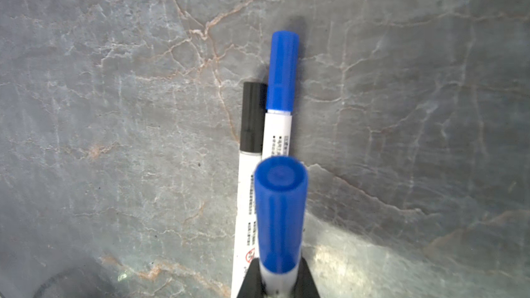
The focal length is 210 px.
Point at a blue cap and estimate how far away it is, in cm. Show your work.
Position in the image: (284, 43)
Endpoints: (269, 69), (295, 71)
Size in the image = sqrt((295 - 269)^2 + (71 - 69)^2) = 26 px
Actual size ≈ 1.3 cm
Distance from the camera = focal length * actual size / size in the image = 210 * 1.3 / 26 = 10.5 cm
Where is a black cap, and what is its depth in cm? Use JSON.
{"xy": [255, 89], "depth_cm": 10.8}
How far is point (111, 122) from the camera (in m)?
0.175
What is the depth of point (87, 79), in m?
0.179
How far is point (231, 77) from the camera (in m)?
0.124
